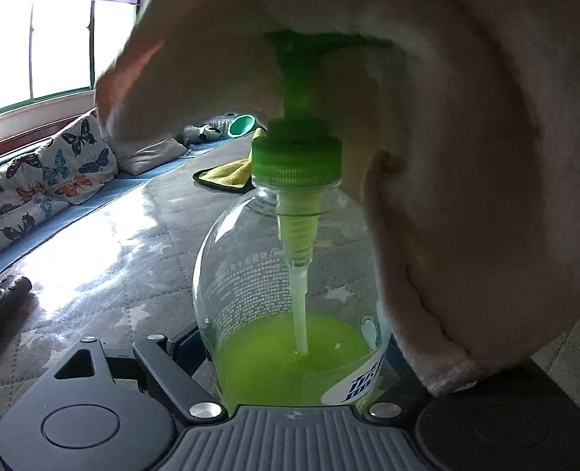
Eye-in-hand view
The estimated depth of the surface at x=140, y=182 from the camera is 1.46 m.
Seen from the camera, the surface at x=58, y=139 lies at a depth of 1.25 m.
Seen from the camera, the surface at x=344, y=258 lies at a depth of 0.09 m.
